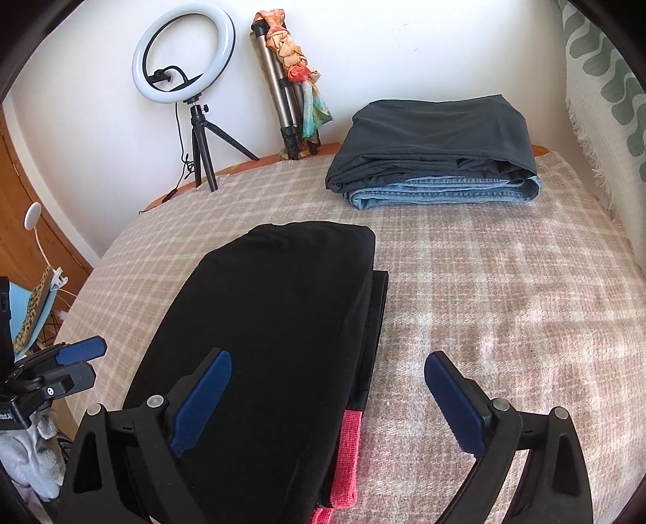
- For this image, determine the depth of the folded tripod @ (286, 92). Report lengths in cm.
- approx. 33.9 cm
- Determine whether point (163, 351) or point (466, 381) is closer to the camera.
- point (466, 381)
- Can you tell how far point (359, 327) is from the camera? Report lengths in cm.
- approx. 15.1 cm
- How far back from the lens is point (516, 406)? Report lengths in cm.
- approx. 10.5 cm
